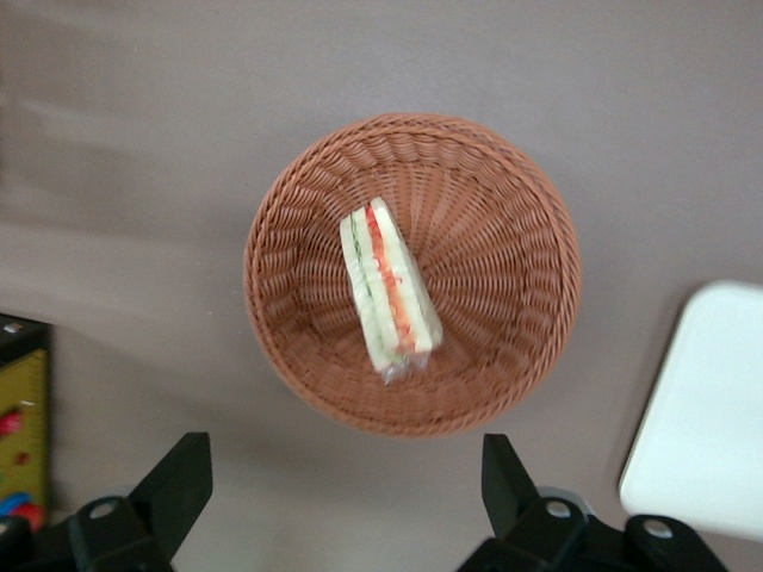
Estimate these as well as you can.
1. Can you tell whether the round reddish-brown basket is broader than 19 inches? Write 1 for yes and 0 for no.
0
2. Looking at this photo, what's the depth of the round reddish-brown basket?
16.7 inches
